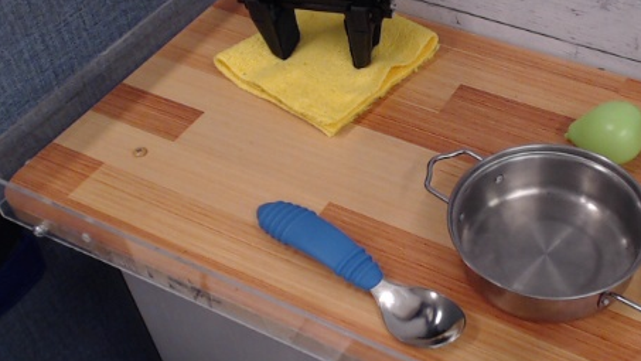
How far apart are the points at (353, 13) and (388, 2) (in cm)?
2.2
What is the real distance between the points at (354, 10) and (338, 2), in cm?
1.7
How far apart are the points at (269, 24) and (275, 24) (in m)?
0.004
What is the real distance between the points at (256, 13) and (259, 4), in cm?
0.8
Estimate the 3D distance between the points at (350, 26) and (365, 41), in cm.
1.4
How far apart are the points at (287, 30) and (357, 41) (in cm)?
5.9
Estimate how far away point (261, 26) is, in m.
0.542
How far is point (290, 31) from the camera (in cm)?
56.7
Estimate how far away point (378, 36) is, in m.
0.555
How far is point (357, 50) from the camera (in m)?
0.537
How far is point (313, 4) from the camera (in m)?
0.529
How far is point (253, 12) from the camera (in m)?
0.534
